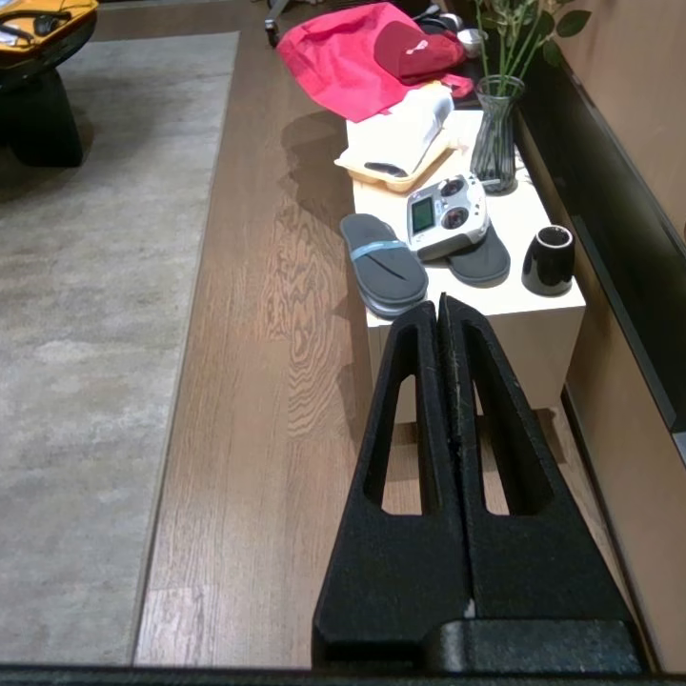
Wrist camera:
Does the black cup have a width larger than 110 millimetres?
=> No.
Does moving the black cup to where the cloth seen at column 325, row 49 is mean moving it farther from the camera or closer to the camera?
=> farther
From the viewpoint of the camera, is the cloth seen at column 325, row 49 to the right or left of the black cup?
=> left
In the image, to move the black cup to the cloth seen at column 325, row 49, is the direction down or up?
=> up
